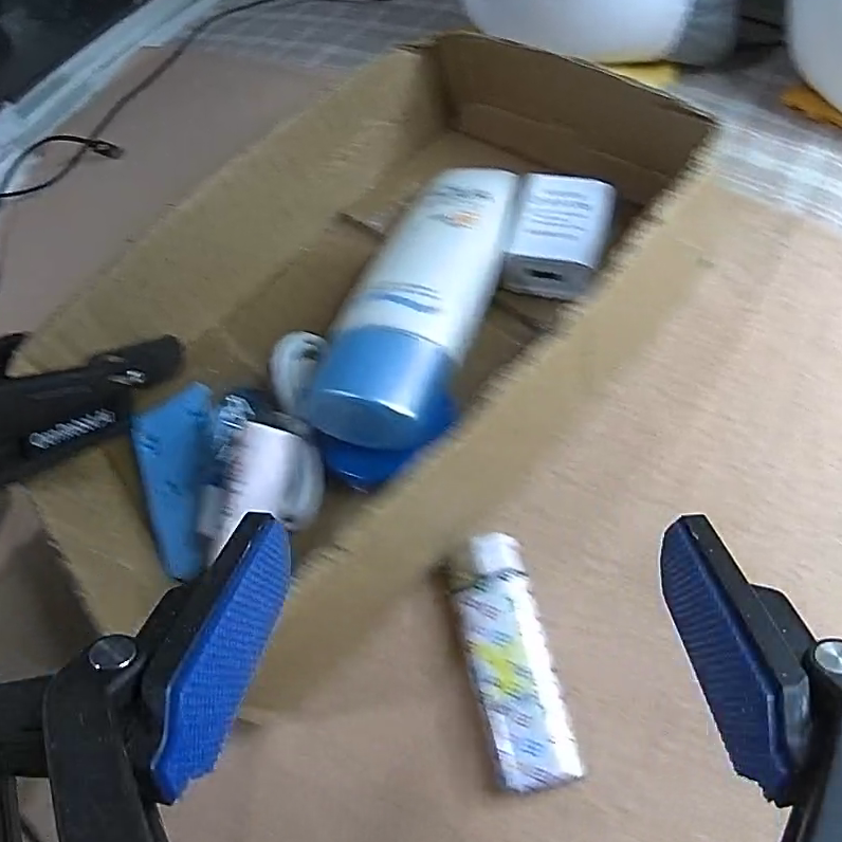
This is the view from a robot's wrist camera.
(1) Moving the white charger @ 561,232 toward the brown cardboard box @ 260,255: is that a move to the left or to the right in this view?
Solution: left
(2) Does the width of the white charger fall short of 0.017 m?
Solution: nope
